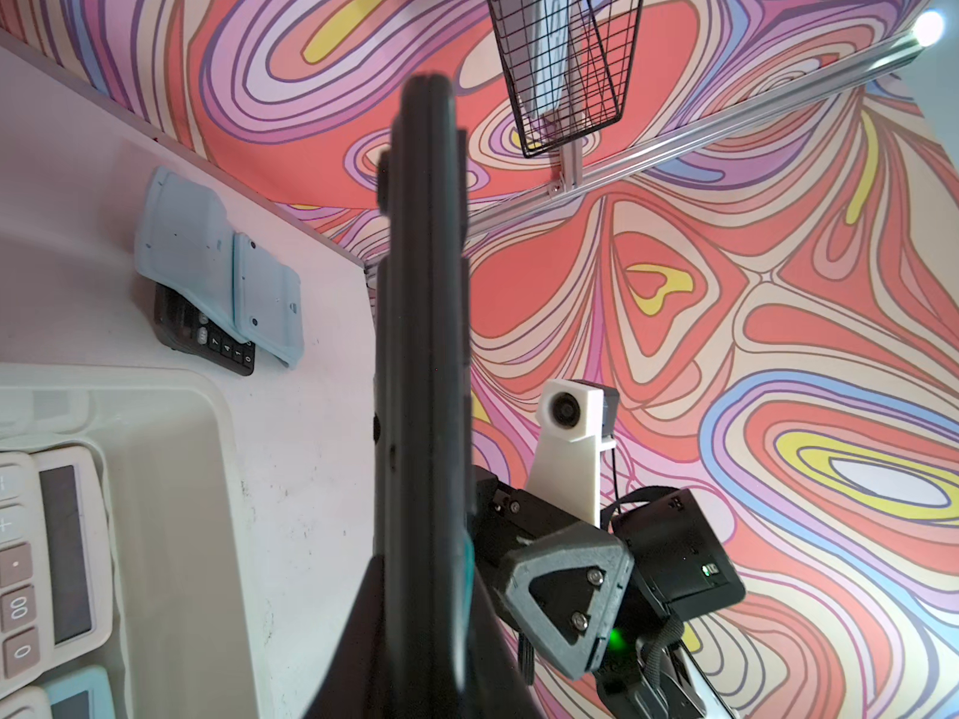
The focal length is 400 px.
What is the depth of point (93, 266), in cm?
34.7
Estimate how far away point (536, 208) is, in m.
0.81
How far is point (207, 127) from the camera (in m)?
0.49
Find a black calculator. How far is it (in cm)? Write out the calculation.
Location: (188, 333)
Endpoints: (154, 306), (252, 372)
Apparent span = √((252 − 154)² + (372 − 306)²) = 118 px
Real span ≈ 12.5 cm
Depth = focal length × real span ÷ apparent span = 400 × 12.5 ÷ 118 = 42.4 cm
